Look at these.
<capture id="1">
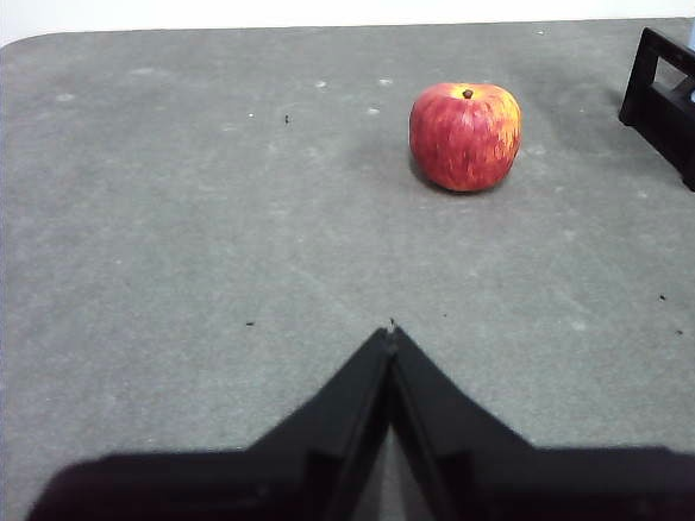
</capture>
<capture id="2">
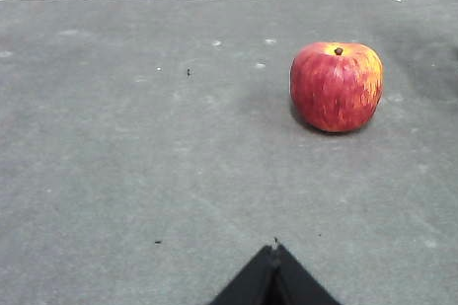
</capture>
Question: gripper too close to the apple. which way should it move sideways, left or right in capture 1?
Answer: left

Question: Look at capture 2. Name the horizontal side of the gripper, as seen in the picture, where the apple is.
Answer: right

